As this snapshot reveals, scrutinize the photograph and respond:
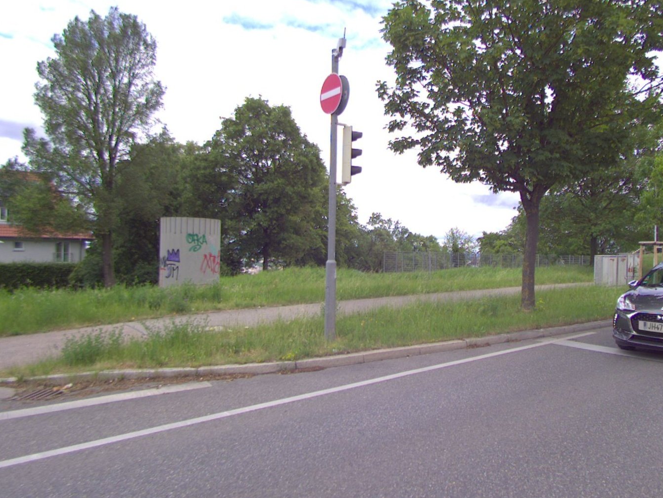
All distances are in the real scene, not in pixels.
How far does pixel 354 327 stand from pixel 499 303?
4.17 m

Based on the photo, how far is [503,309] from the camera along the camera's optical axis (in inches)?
403

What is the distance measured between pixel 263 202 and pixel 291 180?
259 cm

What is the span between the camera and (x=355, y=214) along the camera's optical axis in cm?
6163

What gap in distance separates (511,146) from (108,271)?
34002 millimetres

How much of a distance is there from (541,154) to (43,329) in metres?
9.85

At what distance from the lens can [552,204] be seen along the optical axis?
99.7 feet

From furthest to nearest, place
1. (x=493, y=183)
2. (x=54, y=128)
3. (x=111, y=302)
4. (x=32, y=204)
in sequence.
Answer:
(x=54, y=128) → (x=32, y=204) → (x=493, y=183) → (x=111, y=302)

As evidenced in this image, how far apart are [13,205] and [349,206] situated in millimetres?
33420

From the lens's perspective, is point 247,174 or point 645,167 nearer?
point 645,167

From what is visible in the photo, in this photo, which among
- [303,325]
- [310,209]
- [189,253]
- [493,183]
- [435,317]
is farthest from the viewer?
[310,209]

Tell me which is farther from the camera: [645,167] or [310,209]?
[310,209]

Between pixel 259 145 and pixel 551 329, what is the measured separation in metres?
26.9

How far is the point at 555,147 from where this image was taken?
9914 mm

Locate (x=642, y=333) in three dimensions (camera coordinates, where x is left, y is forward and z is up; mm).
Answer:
(-4472, 6750, -1165)

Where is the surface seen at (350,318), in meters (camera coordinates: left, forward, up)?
(-0.33, 8.44, -1.15)

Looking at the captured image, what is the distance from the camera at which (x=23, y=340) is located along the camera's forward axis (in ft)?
27.2

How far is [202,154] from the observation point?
36.0 meters

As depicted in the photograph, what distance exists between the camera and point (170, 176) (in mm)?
38091

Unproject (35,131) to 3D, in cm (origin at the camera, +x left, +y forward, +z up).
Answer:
(2057, 3581, 789)

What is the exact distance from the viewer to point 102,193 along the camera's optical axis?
33.8m

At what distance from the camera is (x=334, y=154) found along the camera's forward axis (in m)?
7.42

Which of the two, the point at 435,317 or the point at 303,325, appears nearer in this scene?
the point at 303,325
